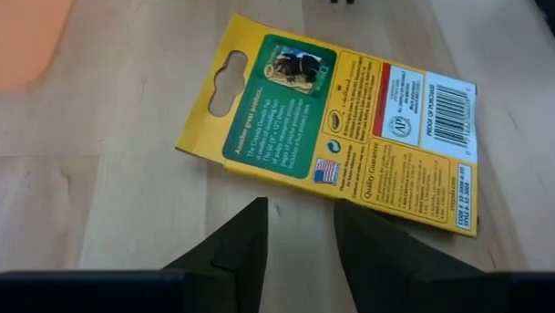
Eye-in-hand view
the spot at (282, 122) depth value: 116 mm
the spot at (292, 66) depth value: 126 mm
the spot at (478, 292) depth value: 41 mm
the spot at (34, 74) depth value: 130 mm
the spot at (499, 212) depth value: 122 mm
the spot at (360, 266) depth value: 82 mm
